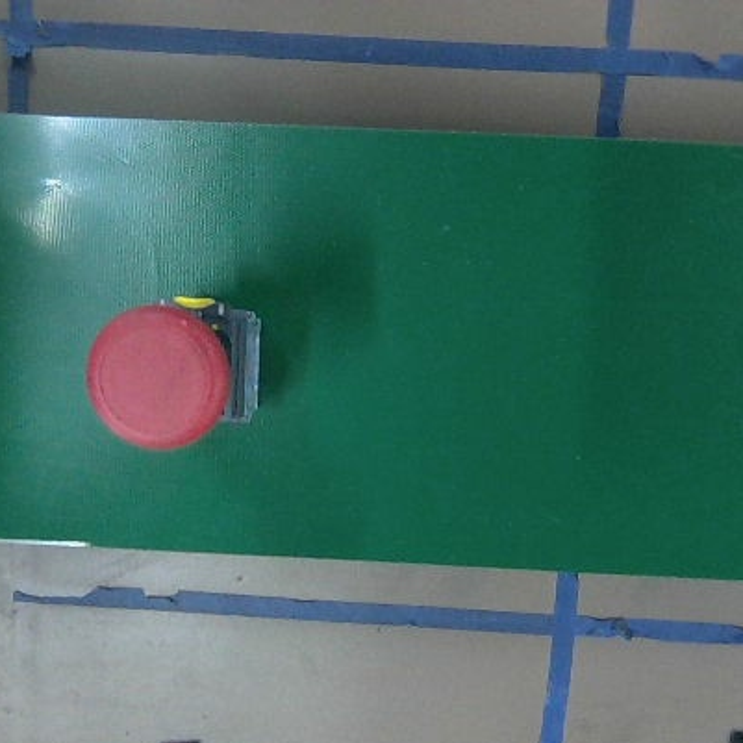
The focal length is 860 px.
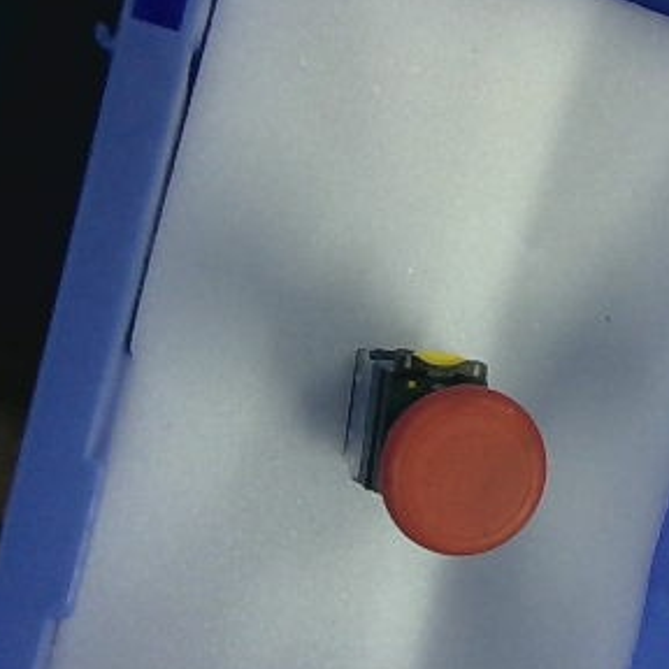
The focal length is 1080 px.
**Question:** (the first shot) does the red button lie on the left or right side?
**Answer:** left

